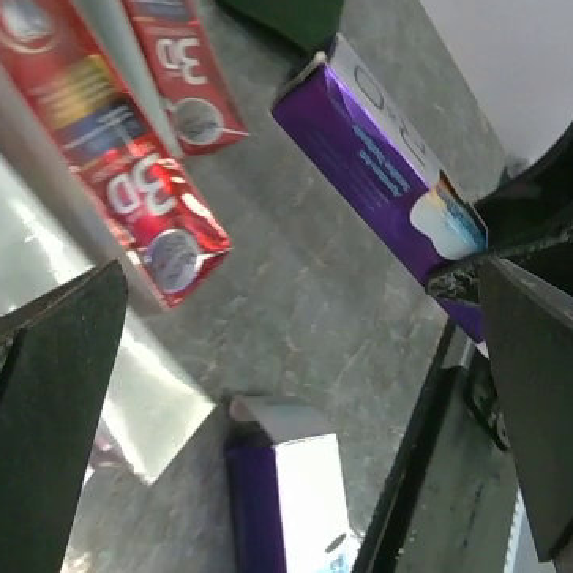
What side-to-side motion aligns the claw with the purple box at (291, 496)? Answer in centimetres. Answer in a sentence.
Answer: The horizontal offset in the image from the tool tip to the purple box at (291, 496) is 0.6 centimetres left.
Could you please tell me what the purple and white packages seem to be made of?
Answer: They seem to be made of thin printed cardboard.
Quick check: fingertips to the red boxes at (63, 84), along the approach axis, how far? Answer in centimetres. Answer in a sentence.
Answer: Projected onto the approach axis, the distance from the fingertips to the red boxes at (63, 84) comes to 13.5 centimetres.
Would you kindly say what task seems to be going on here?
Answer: The robot or gripper seems to be handling or sorting small product boxes on a grey surface.
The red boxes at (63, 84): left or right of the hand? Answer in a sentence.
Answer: The lateral correction needed for the red boxes at (63, 84) is to the left.
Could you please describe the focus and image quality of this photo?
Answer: The photo is somewhat soft and grainy, with some blur and bright glare on the shiny surfaces.
